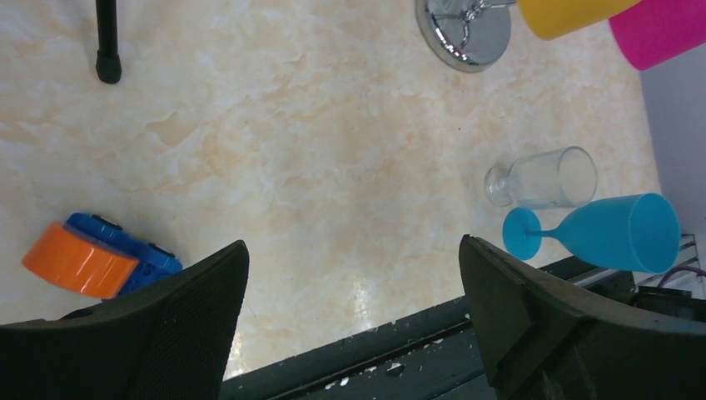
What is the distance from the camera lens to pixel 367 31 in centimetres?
43.0

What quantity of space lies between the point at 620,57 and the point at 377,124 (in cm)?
51.6

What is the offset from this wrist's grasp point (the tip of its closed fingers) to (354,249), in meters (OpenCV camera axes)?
(-0.005, 0.036, 0.254)

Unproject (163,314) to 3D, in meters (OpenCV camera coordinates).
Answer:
(-0.045, 0.026, 0.081)

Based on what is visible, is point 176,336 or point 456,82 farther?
point 456,82

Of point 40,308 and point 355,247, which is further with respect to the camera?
point 355,247

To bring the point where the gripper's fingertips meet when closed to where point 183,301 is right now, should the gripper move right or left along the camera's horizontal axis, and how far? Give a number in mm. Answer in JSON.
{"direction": "left", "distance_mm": 44}

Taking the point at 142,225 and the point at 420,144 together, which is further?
the point at 420,144

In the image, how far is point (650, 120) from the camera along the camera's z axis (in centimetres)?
68.0

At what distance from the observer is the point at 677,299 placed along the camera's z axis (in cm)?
42.4

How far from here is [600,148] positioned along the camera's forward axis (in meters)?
0.591

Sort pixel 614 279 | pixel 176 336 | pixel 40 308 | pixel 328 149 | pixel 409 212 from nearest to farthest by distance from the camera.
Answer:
1. pixel 176 336
2. pixel 40 308
3. pixel 328 149
4. pixel 409 212
5. pixel 614 279

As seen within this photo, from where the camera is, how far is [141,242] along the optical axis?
0.303 metres

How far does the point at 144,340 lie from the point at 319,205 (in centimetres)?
31.7

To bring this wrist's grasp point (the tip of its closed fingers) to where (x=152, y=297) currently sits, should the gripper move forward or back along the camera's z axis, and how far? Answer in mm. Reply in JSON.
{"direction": "back", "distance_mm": 63}

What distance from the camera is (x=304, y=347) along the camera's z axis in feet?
1.224

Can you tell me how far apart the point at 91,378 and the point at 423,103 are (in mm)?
441

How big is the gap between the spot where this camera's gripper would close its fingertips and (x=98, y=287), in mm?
213

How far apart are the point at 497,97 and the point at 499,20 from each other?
0.346ft

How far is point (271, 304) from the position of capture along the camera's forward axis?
1.191 ft

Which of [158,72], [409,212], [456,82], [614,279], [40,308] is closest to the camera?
[40,308]

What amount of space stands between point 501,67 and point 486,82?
0.126ft

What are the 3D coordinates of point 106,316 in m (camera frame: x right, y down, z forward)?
(-0.051, 0.023, 0.072)

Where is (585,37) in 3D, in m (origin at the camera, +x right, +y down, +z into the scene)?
(0.381, -0.272, 0.598)

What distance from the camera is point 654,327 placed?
56mm

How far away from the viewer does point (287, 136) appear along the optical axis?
1.253 feet

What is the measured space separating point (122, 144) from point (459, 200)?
1.231ft
